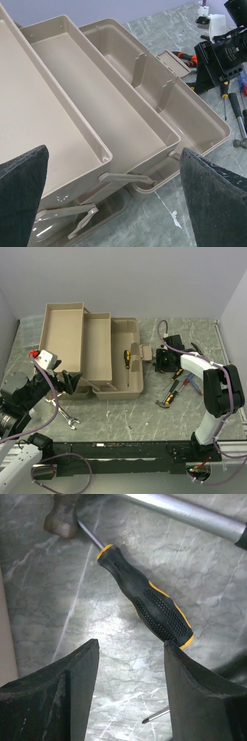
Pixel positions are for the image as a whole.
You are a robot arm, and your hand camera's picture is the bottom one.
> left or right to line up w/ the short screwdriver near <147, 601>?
Easy: right.
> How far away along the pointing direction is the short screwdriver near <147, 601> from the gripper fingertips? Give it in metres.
Close to 0.017m.
